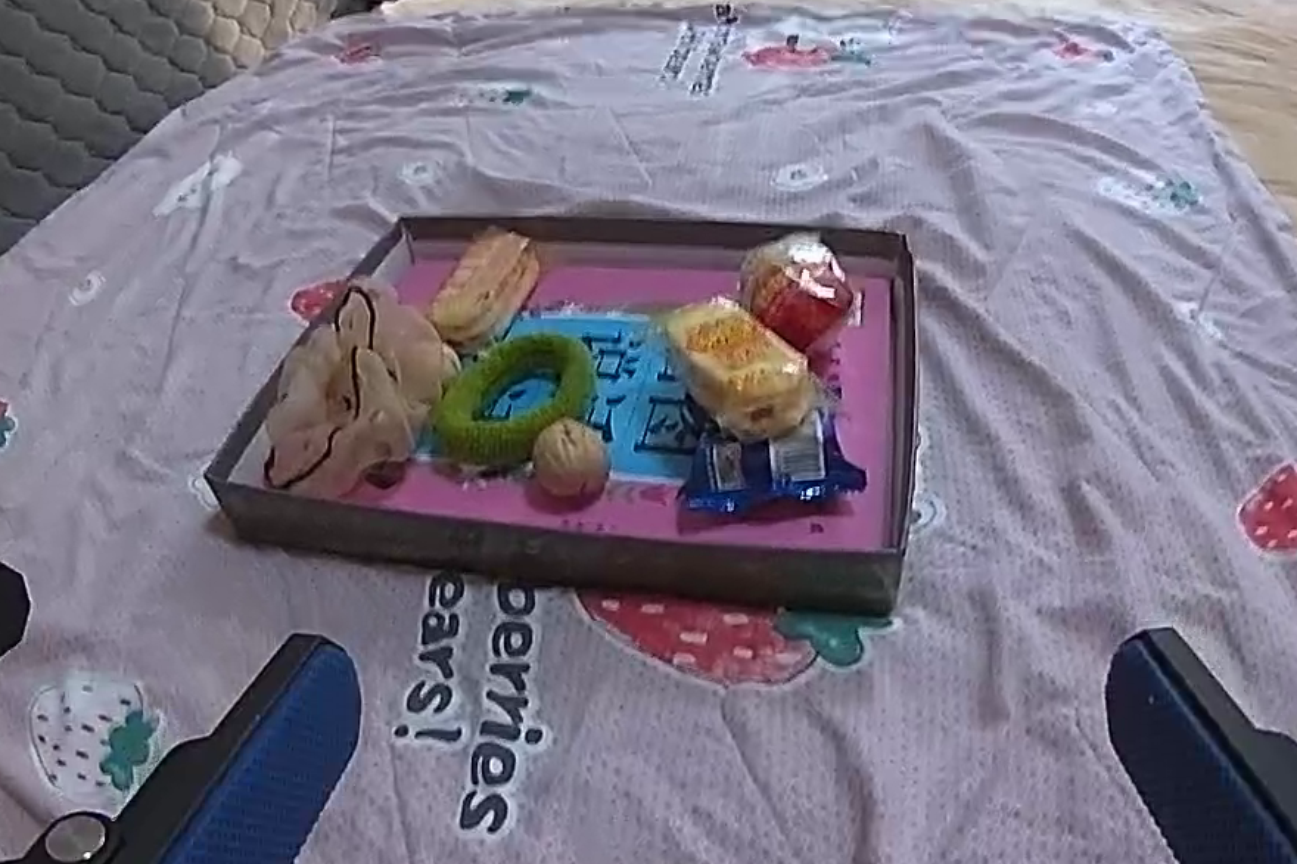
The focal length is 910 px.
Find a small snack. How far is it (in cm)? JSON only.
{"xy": [750, 381], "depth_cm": 35.5}
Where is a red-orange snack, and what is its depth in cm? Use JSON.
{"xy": [792, 282], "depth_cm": 41.7}
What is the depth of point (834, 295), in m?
0.414
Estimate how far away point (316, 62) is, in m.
0.841
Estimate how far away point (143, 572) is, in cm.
34.0
